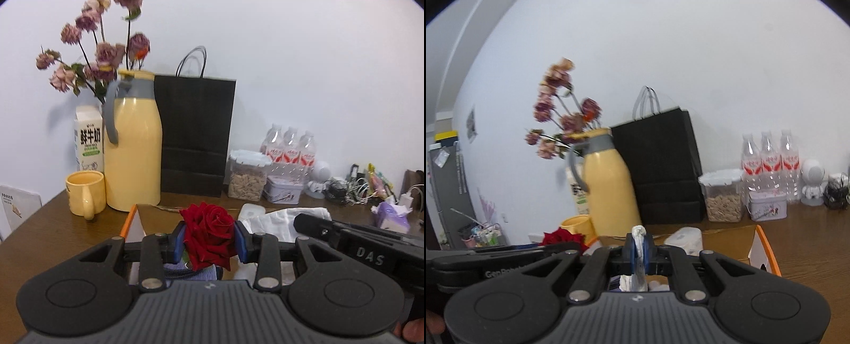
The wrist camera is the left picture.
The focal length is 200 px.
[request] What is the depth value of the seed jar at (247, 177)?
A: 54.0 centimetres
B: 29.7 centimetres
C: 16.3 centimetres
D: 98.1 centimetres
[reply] A: 54.0 centimetres
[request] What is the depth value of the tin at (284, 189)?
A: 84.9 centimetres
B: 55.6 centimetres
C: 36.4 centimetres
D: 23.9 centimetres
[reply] B: 55.6 centimetres
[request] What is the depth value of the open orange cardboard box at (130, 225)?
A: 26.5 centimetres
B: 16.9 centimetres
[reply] A: 26.5 centimetres
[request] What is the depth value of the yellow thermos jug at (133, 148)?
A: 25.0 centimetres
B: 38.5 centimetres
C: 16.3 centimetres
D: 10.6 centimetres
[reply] B: 38.5 centimetres
